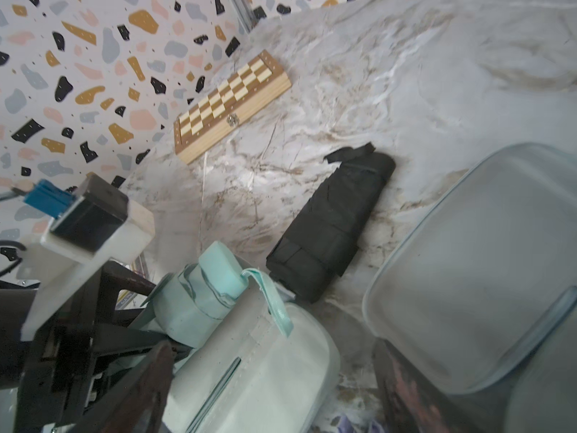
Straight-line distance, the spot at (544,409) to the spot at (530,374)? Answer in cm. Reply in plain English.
The distance separating the spot at (544,409) and the spot at (530,374) is roughly 1.7 centimeters.
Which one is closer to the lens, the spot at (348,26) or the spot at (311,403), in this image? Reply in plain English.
Of the spot at (311,403) and the spot at (348,26), the one nearer the lens is the spot at (311,403).
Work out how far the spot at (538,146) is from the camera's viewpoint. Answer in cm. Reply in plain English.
The distance from the camera to the spot at (538,146) is 18.6 centimeters.
